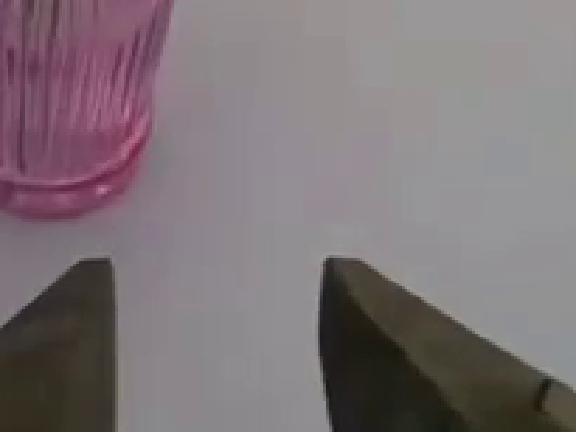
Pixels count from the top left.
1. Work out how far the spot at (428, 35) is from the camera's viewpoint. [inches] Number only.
13.6
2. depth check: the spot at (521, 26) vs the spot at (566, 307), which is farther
spot at (521, 26)
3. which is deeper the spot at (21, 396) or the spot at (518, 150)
spot at (518, 150)
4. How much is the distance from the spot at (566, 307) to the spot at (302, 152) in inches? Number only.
3.7
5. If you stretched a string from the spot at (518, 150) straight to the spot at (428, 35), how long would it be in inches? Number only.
2.1
